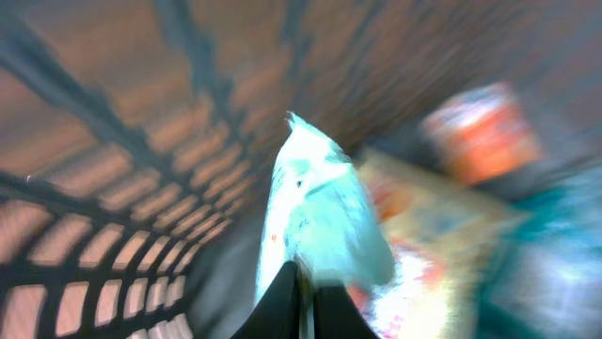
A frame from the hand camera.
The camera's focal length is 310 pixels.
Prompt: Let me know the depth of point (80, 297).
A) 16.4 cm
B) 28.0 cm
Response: A)

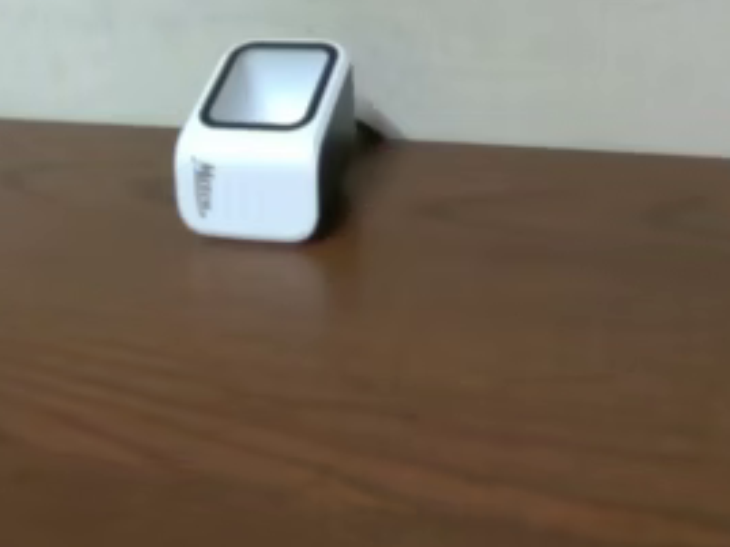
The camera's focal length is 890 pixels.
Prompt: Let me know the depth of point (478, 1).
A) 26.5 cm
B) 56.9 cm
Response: B)

